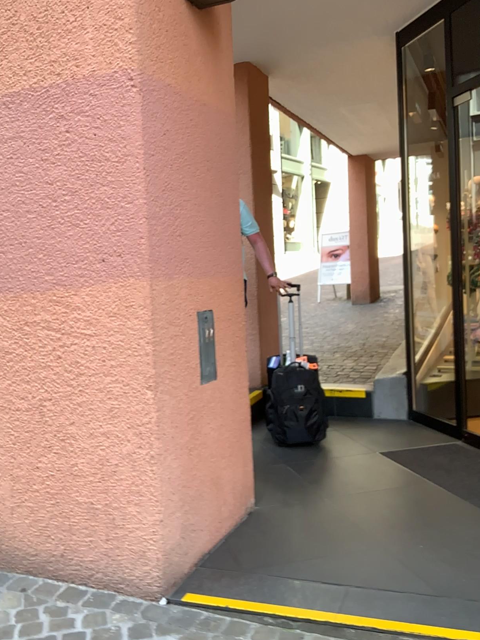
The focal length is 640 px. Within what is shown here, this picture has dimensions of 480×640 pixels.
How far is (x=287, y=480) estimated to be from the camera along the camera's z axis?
3486 mm

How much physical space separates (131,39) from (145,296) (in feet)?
2.95

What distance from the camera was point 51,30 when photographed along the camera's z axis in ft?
7.49

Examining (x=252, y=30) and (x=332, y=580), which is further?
(x=252, y=30)

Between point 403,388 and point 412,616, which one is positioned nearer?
point 412,616

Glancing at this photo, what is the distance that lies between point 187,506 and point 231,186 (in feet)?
4.66

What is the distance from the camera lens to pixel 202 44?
2.71 meters

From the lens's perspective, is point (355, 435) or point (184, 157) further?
point (355, 435)

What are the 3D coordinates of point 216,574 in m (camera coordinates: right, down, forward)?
(-0.09, 0.97, 2.43)

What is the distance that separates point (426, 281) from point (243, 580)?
275 cm

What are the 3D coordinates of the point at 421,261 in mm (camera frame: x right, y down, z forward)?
(1270, -414, 4464)

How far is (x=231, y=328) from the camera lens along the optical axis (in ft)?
9.66

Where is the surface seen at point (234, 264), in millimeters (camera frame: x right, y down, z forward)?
(-25, -265, 3003)

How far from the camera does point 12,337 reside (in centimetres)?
246

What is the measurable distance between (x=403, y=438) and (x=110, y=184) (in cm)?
285

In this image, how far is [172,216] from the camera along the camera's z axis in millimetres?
2421

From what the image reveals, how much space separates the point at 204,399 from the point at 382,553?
0.93 meters

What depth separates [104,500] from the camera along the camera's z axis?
7.76 feet

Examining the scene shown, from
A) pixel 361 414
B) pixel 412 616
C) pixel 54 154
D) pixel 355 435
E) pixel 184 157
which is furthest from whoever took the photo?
pixel 361 414

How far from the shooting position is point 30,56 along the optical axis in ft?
7.63

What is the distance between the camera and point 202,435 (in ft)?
8.66

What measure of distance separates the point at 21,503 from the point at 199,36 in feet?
6.73

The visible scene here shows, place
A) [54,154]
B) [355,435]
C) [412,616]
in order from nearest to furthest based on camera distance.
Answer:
[412,616]
[54,154]
[355,435]
